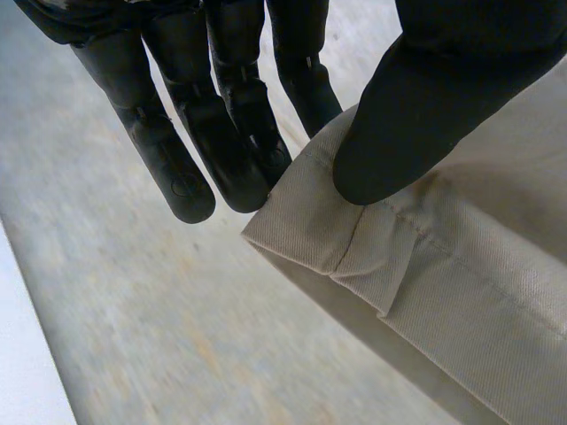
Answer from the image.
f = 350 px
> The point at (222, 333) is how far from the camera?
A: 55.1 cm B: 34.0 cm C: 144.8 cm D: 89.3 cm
A
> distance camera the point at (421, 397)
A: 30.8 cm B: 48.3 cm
B
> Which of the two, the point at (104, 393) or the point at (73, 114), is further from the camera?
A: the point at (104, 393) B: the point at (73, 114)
B
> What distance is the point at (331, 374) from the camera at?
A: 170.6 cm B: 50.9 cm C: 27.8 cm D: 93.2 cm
B
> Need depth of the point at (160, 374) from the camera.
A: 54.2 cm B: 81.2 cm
A
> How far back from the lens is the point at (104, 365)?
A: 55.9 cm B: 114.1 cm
A
